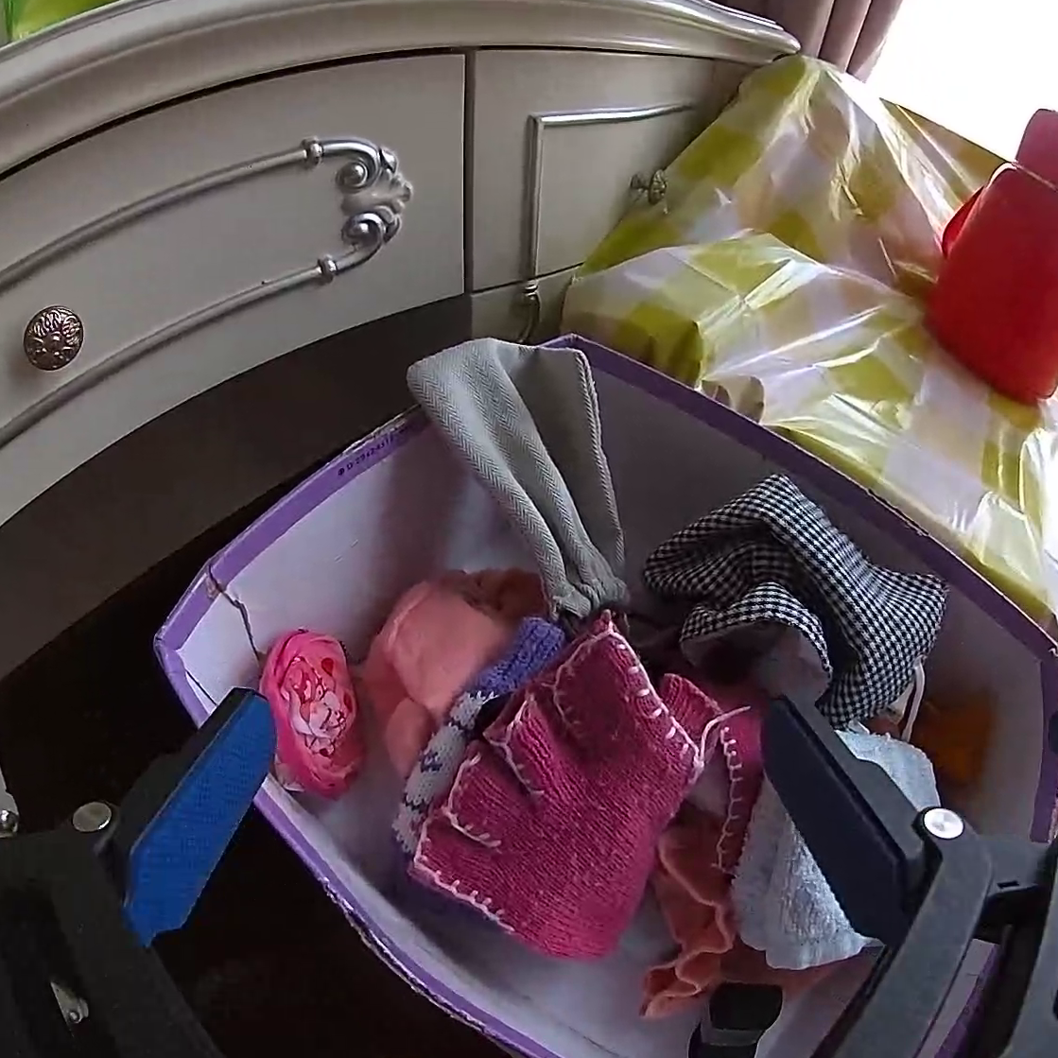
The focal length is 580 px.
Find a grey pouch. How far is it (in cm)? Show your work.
Pixel: (519, 458)
Edge pixels: (475, 340), (624, 572)
Span in pixels = √((624 - 475)² + (572 - 340)²) = 276 px
Actual span ≈ 12.7 cm
Depth = focal length × actual span / span in pixels = 580 × 12.7 / 276 = 26.7 cm
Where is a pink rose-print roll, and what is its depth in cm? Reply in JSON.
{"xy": [313, 713], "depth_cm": 21.4}
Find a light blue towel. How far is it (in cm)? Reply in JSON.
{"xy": [793, 883], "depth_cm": 15.3}
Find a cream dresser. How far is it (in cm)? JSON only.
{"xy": [150, 250], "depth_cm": 19.8}
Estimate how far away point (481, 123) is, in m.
0.25
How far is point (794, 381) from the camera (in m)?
0.28
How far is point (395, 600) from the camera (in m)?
0.29
